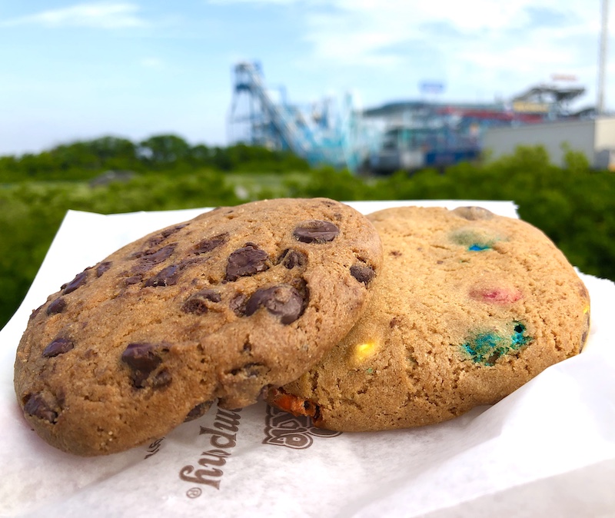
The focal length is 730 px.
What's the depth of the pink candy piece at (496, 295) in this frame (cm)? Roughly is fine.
The pink candy piece at (496, 295) sits about 18 cm away.

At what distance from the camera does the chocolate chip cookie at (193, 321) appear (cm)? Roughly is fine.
Close to 15 cm.

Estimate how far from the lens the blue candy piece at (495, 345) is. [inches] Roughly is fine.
6 in, roughly.

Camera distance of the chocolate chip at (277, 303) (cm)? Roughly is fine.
Its depth is about 15 cm.

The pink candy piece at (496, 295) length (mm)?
Probably 13 mm.

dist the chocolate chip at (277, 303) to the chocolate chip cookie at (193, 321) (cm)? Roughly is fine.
Approximately 2 cm.

